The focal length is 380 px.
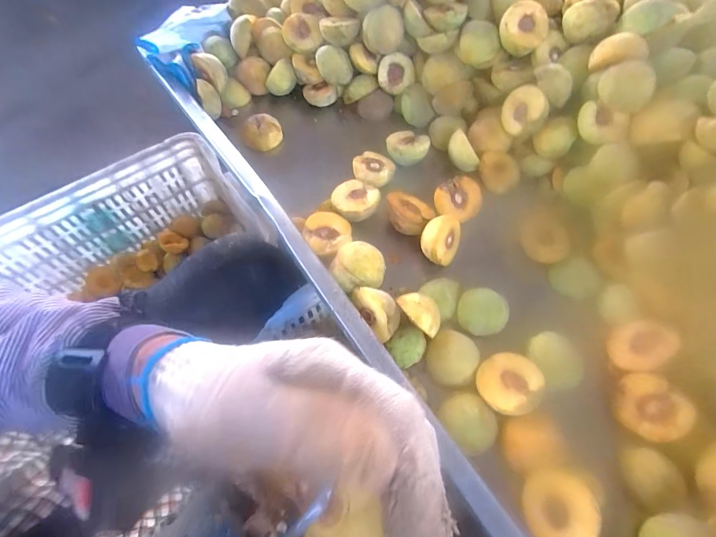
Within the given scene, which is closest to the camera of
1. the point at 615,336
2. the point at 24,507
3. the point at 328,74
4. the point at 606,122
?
the point at 24,507

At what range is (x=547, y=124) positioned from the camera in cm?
49.2

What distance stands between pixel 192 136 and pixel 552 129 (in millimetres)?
624

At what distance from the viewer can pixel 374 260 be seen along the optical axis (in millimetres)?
421

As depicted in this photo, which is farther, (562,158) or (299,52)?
(299,52)

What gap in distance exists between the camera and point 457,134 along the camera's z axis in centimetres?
52.8

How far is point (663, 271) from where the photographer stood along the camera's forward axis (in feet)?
1.380

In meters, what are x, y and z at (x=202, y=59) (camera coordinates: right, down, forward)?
(-0.242, -0.326, 0.588)

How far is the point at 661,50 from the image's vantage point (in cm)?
45.7

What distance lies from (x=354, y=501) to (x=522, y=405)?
274 mm

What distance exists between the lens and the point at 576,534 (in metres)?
0.308

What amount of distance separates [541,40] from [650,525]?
56.5cm

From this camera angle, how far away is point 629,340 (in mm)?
412

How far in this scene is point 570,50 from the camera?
0.520m

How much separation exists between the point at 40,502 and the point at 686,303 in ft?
1.973

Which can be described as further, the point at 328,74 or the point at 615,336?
the point at 328,74

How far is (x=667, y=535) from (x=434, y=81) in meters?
0.592

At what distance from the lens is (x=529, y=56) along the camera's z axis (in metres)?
0.521

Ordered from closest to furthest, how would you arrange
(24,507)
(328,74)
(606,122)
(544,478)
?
(24,507) < (544,478) < (606,122) < (328,74)

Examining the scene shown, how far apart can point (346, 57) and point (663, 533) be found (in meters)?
0.675

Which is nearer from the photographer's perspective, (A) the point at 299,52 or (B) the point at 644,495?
(B) the point at 644,495

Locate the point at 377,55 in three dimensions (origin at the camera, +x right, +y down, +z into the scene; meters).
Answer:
(0.030, -0.326, 0.578)

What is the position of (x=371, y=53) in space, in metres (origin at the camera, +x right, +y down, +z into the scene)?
(0.020, -0.330, 0.579)
